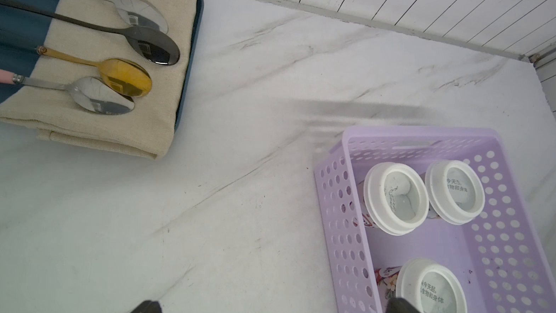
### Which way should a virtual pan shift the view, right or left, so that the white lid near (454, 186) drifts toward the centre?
right

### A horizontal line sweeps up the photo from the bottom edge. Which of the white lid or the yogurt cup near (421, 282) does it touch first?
the yogurt cup

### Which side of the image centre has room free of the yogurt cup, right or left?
left

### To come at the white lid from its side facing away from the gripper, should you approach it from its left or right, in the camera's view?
right

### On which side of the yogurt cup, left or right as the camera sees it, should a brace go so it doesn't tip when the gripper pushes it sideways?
right

